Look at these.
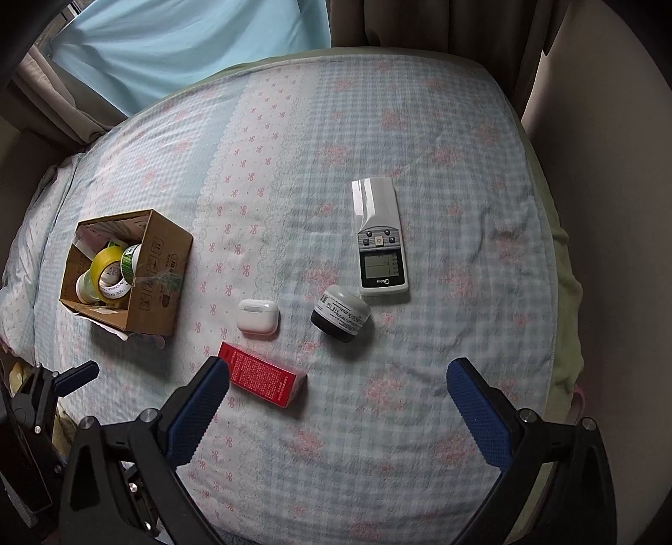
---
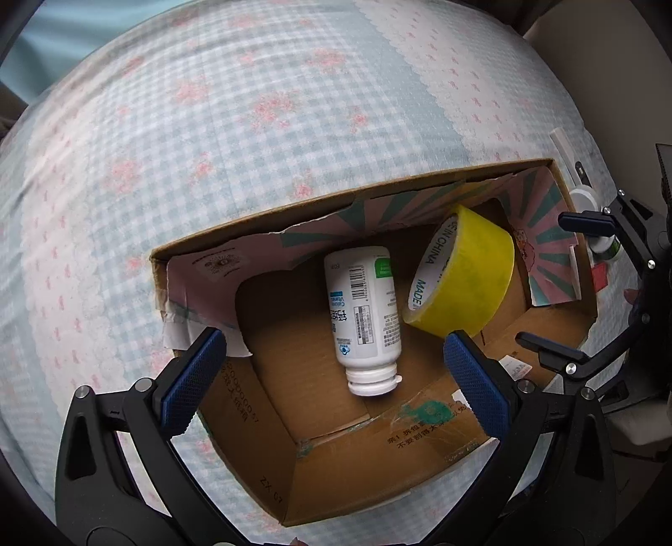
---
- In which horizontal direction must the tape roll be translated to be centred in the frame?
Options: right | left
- left
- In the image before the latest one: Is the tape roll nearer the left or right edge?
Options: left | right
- left
